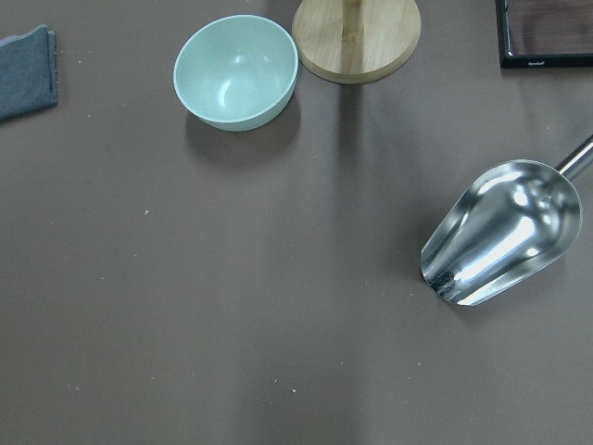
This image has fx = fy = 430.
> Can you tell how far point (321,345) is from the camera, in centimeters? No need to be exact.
Estimated at 41 cm.
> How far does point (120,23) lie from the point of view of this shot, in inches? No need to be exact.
Around 22 in.
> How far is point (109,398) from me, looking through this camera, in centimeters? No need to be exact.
Roughly 42 cm from the viewpoint.
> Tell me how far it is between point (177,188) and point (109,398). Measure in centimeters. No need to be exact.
Roughly 22 cm.
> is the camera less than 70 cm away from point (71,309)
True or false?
True
